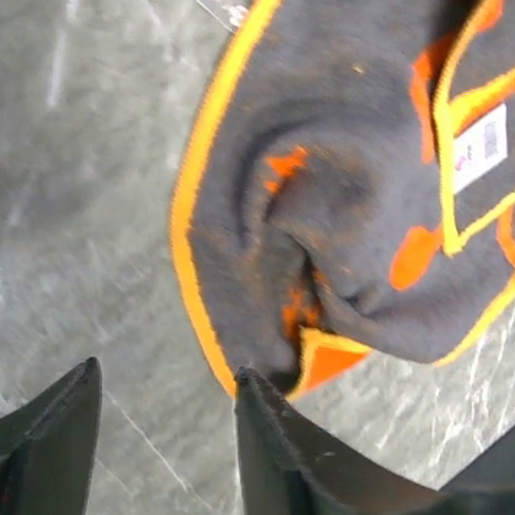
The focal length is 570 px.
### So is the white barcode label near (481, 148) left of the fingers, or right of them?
Right.

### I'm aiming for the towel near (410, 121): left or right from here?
Right.

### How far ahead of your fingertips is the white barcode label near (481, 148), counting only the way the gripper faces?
181 millimetres.

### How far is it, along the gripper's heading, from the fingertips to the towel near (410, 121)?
126 millimetres.

